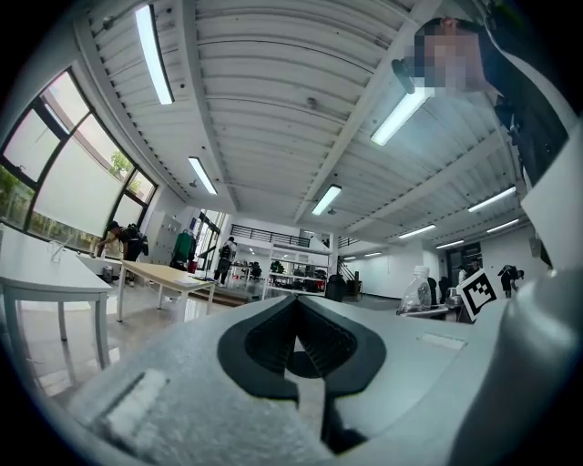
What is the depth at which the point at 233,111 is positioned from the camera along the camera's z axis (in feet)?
4.606

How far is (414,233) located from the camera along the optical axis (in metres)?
3.133

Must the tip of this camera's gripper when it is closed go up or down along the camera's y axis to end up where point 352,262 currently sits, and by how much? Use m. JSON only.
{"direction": "down", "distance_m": 1.432}

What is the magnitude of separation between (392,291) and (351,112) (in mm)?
5747

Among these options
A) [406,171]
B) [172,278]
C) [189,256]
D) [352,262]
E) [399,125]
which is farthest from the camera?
[352,262]

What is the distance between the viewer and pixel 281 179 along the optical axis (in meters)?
2.751

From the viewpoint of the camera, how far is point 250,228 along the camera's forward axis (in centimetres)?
497.2

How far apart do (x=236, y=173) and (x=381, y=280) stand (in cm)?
608.4

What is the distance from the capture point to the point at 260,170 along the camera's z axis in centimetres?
254.9

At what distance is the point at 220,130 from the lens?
1689 mm

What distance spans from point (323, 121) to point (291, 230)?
4.118 metres

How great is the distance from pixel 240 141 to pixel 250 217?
265.7 cm

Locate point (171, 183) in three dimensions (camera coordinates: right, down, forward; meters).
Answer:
(-3.341, -1.271, 2.956)

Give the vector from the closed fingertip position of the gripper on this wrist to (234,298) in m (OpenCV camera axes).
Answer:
(-1.546, 1.772, 3.115)

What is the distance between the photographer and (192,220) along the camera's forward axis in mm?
4274

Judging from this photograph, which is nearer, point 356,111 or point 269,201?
point 356,111

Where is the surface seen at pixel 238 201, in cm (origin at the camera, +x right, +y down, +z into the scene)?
(-165.1, -84.0, 392.5)

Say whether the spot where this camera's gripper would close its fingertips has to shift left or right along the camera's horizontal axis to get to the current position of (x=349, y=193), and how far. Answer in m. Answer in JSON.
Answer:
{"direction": "right", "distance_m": 1.219}

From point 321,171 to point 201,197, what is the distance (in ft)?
12.696

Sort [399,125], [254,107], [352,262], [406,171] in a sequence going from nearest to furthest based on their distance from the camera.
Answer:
[399,125]
[254,107]
[406,171]
[352,262]

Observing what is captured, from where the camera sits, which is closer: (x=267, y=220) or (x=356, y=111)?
(x=356, y=111)

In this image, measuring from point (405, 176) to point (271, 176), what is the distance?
8.444 ft

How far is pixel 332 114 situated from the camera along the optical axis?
52.92 inches

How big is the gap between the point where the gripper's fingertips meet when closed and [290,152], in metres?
2.327

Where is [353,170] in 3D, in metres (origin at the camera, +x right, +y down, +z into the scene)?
(1.059, -1.033, 2.193)

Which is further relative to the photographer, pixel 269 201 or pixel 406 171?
pixel 269 201

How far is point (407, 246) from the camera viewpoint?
13.752 ft
